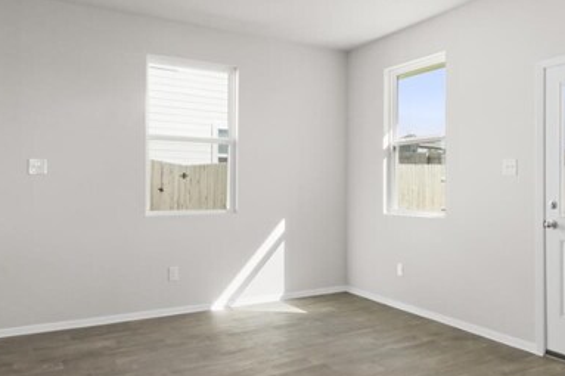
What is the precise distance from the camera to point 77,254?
4.73 m

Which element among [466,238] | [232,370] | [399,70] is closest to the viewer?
[232,370]

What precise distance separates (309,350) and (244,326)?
830mm

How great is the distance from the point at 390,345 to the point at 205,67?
3.10m

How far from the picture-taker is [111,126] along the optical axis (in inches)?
190

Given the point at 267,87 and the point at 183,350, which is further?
the point at 267,87

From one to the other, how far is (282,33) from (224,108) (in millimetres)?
966

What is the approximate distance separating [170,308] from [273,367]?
174 cm

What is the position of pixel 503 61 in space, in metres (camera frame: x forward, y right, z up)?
(4.06, 1.73, 0.99)

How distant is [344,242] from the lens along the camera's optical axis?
615cm

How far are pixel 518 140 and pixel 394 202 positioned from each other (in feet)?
5.80

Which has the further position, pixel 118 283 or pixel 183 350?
pixel 118 283

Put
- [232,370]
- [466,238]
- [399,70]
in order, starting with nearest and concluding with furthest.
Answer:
[232,370] → [466,238] → [399,70]

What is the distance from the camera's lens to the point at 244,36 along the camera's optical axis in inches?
214

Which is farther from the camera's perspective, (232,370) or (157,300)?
(157,300)

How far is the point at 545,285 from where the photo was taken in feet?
12.5

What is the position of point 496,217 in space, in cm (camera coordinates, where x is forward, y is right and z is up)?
(419, 168, -23)

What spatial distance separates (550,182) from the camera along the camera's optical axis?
12.2ft

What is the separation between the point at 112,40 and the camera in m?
4.80

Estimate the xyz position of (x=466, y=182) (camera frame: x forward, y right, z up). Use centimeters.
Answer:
(446, 155, 5)

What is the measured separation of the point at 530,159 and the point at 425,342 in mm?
1596

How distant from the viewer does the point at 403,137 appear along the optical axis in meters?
5.41

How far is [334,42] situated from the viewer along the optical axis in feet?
18.6
